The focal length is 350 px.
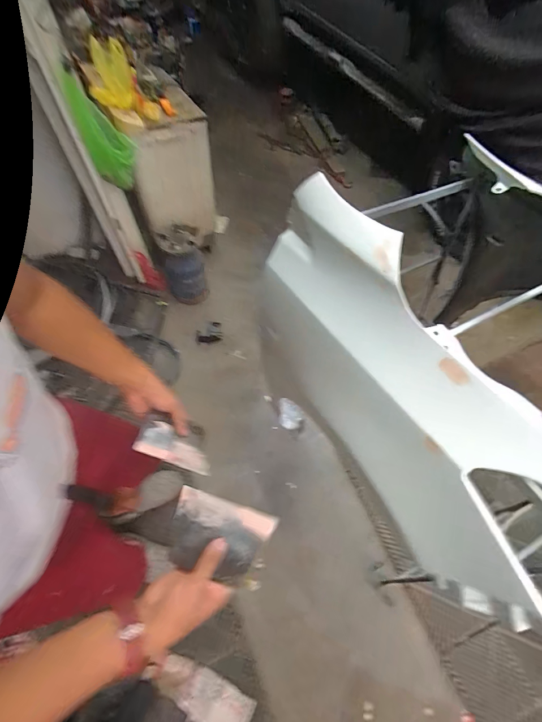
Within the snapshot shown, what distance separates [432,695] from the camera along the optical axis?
1055 millimetres

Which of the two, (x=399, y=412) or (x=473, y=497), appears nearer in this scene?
(x=473, y=497)

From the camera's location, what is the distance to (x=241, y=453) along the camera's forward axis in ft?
4.756

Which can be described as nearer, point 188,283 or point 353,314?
point 353,314

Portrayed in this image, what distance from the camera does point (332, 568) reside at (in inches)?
48.56

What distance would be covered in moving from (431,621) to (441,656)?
9.1 cm

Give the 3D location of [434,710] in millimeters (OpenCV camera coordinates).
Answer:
(490, 1051, 1037)

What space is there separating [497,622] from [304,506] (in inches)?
27.71

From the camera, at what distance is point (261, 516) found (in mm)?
497

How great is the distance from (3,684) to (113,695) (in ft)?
3.322

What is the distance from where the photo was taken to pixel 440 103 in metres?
1.694

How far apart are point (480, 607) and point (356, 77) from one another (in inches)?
107.13

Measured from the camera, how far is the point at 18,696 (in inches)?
12.69

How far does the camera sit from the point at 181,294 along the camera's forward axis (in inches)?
70.52

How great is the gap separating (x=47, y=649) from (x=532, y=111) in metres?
2.225

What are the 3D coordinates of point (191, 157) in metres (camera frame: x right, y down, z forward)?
(-0.348, -0.890, 1.510)

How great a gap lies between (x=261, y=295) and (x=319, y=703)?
1.599m

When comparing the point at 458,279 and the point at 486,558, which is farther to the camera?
the point at 458,279

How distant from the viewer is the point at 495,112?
1.579 m

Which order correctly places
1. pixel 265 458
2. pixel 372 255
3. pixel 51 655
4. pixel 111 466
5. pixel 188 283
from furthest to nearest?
pixel 188 283
pixel 265 458
pixel 111 466
pixel 372 255
pixel 51 655

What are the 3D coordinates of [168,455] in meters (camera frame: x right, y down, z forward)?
(-0.180, 0.166, 0.609)

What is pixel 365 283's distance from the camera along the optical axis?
0.607 metres

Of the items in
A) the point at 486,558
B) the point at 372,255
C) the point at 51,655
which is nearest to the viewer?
the point at 51,655
